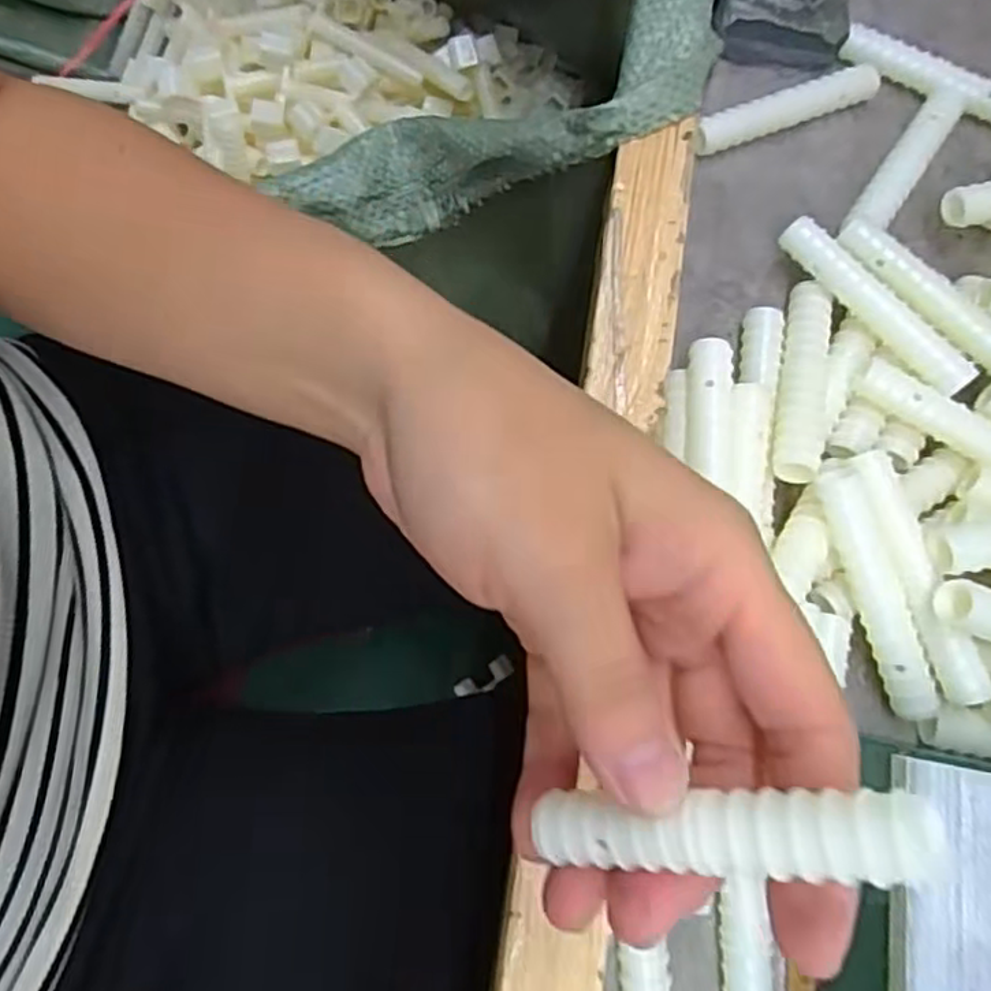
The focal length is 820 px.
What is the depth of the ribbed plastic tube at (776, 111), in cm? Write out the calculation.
Edges: (693, 141), (880, 76)
True span ≈ 8.0 cm
Span in pixels = sqrt((880 - 693)^2 + (141 - 76)^2) = 198 px
Distance from the camera = focal length * true span / span in pixels = 820 * 8.0 / 198 = 33.1 cm
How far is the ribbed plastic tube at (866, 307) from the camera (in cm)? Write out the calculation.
Edges: (787, 228), (964, 389)
True span ≈ 8.5 cm
Span in pixels = sqrt((964 - 787)^2 + (389 - 228)^2) = 239 px
Distance from the camera = focal length * true span / span in pixels = 820 * 8.5 / 239 = 29.2 cm
